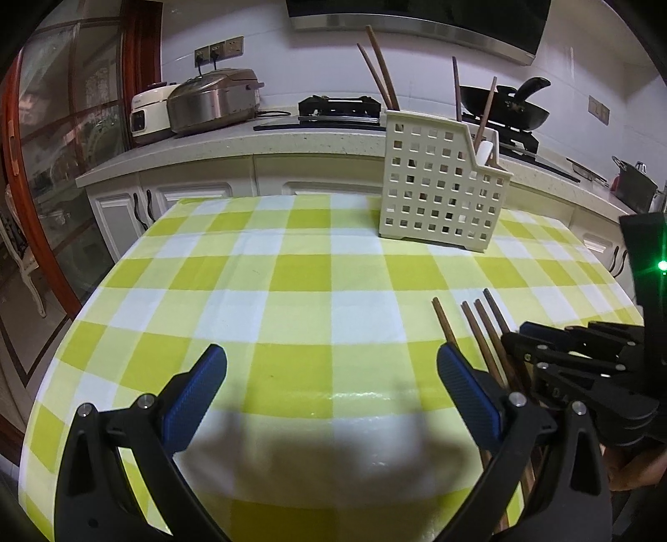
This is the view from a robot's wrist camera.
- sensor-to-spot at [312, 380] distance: 161 millimetres
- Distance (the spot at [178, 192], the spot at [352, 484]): 687 millimetres
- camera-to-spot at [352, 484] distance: 106 millimetres
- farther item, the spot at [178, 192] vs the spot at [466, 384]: the spot at [178, 192]
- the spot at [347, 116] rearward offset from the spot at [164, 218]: 200 millimetres
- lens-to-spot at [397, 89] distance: 766 millimetres
